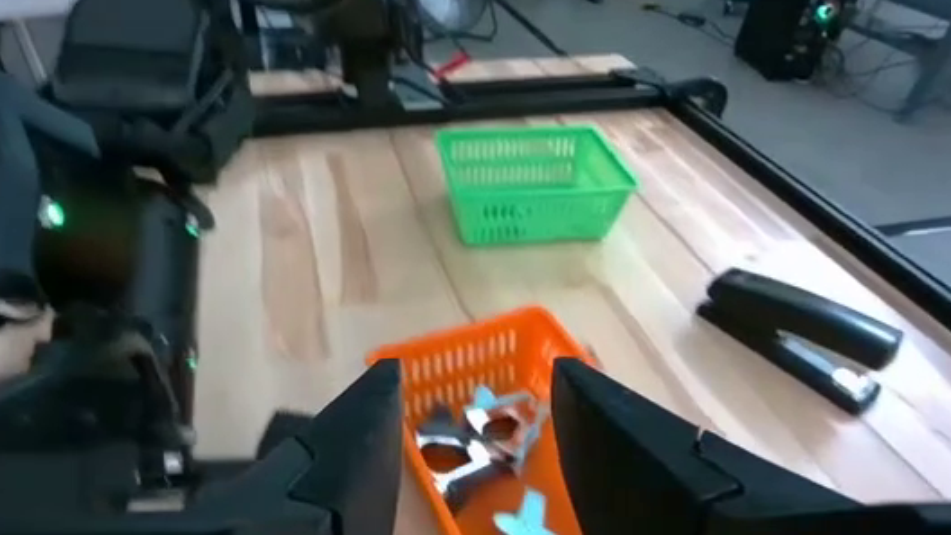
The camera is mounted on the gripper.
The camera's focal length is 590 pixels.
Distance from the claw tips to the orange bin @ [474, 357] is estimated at 0.24m.
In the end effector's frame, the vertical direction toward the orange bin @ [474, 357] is down.
